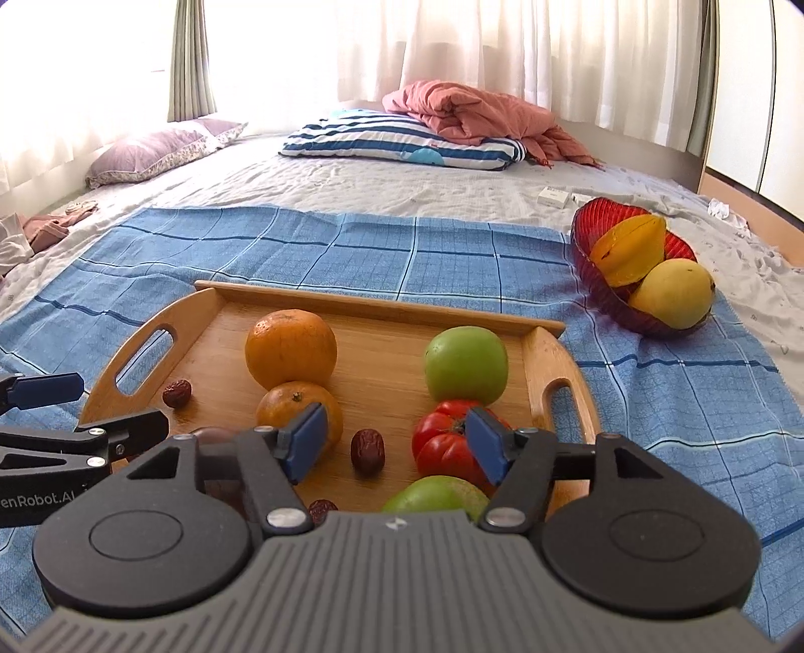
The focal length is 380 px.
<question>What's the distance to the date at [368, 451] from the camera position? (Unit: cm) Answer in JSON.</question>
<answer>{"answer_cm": 21.9}</answer>
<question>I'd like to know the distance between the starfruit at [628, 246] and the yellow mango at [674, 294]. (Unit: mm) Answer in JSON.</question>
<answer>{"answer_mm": 90}</answer>
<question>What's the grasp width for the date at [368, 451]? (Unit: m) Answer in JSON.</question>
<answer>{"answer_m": 0.022}</answer>
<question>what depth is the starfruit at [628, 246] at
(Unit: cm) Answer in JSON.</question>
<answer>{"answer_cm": 38.7}</answer>
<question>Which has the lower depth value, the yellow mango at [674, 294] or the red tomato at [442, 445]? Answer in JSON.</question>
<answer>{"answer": "red tomato"}</answer>
